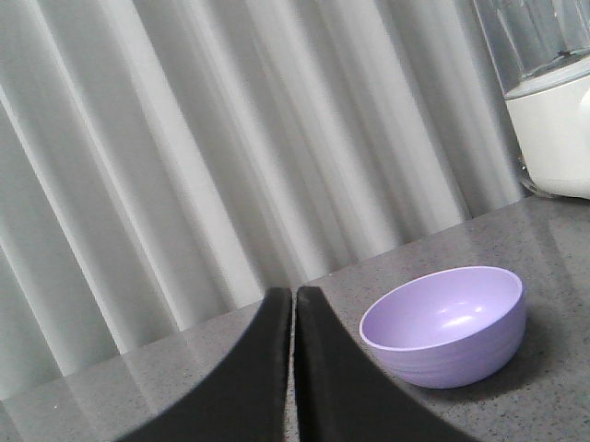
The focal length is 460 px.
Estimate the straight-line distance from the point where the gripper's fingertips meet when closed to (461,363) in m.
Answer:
0.24

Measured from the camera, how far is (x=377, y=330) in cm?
39.2

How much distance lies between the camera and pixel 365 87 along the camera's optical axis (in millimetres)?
776

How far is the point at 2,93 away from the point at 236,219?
0.46 metres

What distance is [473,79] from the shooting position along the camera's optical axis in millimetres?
747

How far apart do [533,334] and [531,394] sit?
0.243ft

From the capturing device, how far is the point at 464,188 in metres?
0.80

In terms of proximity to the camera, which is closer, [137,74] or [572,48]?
[572,48]

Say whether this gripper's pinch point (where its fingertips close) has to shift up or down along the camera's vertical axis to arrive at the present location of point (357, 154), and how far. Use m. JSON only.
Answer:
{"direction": "up", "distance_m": 0.118}

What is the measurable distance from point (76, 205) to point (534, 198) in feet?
2.54

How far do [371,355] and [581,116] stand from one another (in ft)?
1.23

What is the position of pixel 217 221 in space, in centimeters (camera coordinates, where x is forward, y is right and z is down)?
(79.0, -13.3, 2.6)

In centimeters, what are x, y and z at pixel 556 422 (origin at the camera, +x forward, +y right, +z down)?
(26.5, 15.3, 12.6)

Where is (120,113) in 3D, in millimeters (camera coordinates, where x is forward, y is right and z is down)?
(797, -303, -163)

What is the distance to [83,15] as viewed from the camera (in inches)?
30.30

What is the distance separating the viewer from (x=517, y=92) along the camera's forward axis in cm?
63.1

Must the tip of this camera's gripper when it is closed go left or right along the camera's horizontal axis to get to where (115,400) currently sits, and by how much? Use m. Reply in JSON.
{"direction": "left", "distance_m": 0.220}

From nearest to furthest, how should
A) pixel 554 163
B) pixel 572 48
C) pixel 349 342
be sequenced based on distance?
pixel 349 342
pixel 554 163
pixel 572 48

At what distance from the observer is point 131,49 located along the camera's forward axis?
761 mm

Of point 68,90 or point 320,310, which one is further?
point 68,90

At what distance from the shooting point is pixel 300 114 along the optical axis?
30.90 inches

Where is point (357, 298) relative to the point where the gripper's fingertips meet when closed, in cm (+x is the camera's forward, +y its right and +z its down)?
(44.1, 7.9, 8.5)

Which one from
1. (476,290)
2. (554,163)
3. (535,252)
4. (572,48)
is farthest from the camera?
(572,48)

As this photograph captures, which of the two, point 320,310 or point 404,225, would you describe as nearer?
point 320,310

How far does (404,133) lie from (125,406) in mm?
572

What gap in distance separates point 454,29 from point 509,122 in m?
0.18

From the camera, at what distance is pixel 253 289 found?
797 millimetres
